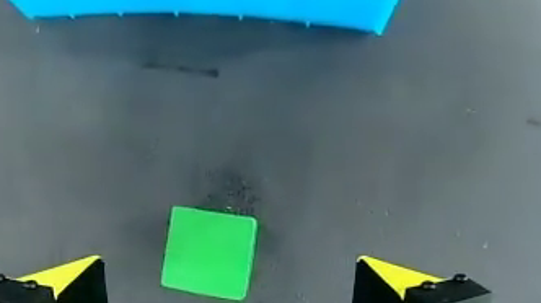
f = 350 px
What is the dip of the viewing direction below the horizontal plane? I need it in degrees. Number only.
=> 76
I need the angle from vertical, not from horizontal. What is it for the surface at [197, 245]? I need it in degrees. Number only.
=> 88
